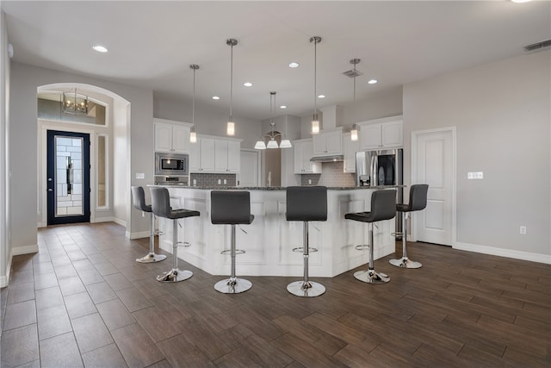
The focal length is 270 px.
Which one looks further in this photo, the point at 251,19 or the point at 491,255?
the point at 491,255

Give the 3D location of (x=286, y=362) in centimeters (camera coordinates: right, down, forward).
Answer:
(7, 115, 174)

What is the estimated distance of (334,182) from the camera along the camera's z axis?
702cm

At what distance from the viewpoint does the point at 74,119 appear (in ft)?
23.2

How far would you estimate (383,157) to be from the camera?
5.53 metres

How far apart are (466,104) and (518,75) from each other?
2.37 feet

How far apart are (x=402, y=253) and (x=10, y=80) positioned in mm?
6629

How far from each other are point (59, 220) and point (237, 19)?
6985mm

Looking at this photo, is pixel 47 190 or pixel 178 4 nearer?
pixel 178 4

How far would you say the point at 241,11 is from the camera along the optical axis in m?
2.92

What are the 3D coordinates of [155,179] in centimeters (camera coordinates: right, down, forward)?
(-261, -9, 585)

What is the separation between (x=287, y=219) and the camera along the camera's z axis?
280 cm

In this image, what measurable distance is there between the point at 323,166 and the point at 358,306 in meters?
5.05

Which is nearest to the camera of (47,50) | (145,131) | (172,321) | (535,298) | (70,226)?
(172,321)

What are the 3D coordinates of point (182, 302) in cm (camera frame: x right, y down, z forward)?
(-89, 114, 258)

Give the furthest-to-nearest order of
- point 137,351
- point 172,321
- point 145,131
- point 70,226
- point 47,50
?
point 70,226, point 145,131, point 47,50, point 172,321, point 137,351

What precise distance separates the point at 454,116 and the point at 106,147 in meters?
8.42

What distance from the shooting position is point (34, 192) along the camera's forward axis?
14.2 feet

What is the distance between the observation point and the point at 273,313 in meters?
2.38

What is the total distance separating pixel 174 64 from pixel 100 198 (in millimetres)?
5145

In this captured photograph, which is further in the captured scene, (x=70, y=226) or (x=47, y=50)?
(x=70, y=226)

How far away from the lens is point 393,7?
2.85 m

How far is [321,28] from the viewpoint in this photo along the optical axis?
323cm
